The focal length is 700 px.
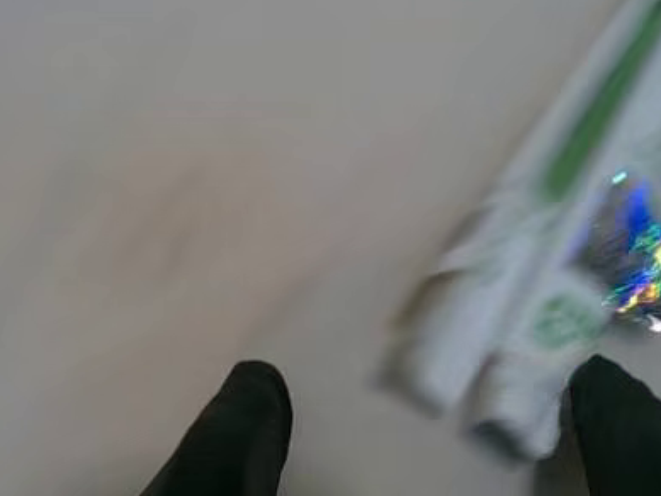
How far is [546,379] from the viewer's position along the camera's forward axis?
0.320 ft

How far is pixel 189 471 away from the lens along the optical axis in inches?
2.91

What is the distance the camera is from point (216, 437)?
7.9 cm

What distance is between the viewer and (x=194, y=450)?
7.7 centimetres
